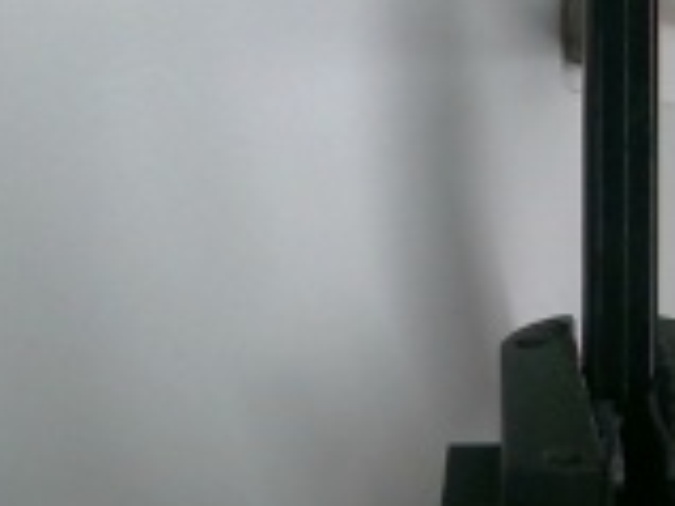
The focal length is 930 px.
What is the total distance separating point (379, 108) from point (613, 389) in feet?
0.347

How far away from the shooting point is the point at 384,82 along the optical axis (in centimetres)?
18.6

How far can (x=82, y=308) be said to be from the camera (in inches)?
6.95

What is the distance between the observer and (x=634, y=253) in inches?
3.57

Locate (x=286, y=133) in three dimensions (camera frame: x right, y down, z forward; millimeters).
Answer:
(-8, -22, 184)

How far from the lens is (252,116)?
183 mm

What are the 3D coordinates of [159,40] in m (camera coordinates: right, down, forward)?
(-0.031, -0.038, 0.182)

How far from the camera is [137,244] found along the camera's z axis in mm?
179

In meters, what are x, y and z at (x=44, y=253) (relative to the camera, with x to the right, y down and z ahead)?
(-0.050, 0.001, 0.177)

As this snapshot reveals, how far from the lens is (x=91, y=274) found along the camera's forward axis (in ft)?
0.582

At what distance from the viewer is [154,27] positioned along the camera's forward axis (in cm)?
18.2

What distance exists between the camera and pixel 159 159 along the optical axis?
181mm

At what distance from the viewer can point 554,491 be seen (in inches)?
2.92
